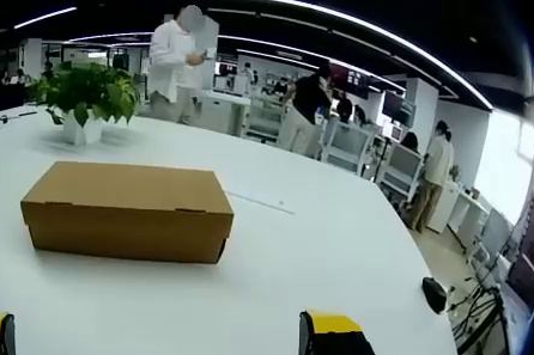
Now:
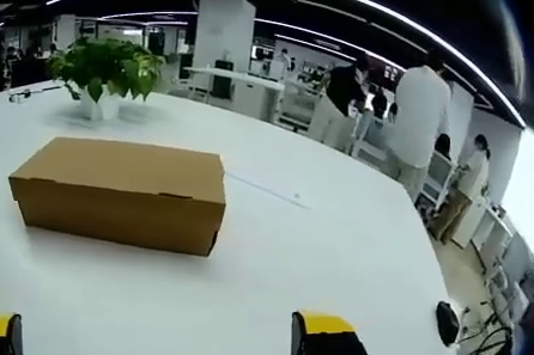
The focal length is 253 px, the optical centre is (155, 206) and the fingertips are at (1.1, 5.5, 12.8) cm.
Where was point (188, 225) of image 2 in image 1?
[198, 236]
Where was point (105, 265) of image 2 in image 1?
[122, 281]
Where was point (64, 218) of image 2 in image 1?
[77, 239]
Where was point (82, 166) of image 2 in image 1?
[93, 189]
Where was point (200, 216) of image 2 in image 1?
[210, 227]
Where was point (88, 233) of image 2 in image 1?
[97, 252]
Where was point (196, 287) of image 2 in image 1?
[207, 294]
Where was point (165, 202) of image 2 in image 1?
[178, 217]
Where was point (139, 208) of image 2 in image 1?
[151, 224]
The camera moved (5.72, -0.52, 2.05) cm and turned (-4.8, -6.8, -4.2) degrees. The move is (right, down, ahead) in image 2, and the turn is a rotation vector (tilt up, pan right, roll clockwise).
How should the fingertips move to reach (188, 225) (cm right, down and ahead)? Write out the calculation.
In image 1: (198, 236)
Lens distortion: small
Without the rotation = (198, 236) rotated by (4.8, 6.8, 4.2) degrees = (228, 219)
Disparity in x = 228 - 188 = 40 px
Pixels from centre = 228 - 155 = 73 px
Depth = (focal length · move right - pixels from centre · move ahead) / disparity = (253 · 5.72 - 73 · 2.05) / 40 = (1447.16 - 149.65) / 40 = 1297.51 / 40 = 32.4 cm
Right of the camera = (x - centre x) · depth / focal length = (188 - 155) · 32.4 / 253 = 4.2 cm
Down from the camera = (y - centre y) · depth / focal length = (225 - 206) · 32.4 / 253 = 2.4 cm
From the fingertips = (right, down, depth) - fingertips = (4.2, 2.4, 32.4) - (1.1, 5.5, 12.8) = (3.1, -3.1, 19.6) cm
Would the fingertips close on that exact spot? no
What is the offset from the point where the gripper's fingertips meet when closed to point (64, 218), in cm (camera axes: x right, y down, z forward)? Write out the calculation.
In image 1: (77, 239)
Lens distortion: small
Without the rotation = (77, 239) rotated by (4.8, 6.8, 4.2) degrees = (108, 212)
Disparity in x = 108 - 64 = 44 px
Pixels from centre = 108 - 155 = -47 px
Depth = (focal length · move right - pixels from centre · move ahead) / disparity = (253 · 5.72 - (-47) · 2.05) / 44 = (1447.16 - (-96.35)) / 44 = 1543.51 / 44 = 35.1 cm
Right of the camera ≈ -13.4 cm
Down from the camera ≈ 1.8 cm
From the fingertips = (right, down, depth) - fingertips = (-13.4, 1.8, 35.1) - (1.1, 5.5, 12.8) = (-14.5, -3.7, 22.3) cm
Would the fingertips close on that exact spot? no
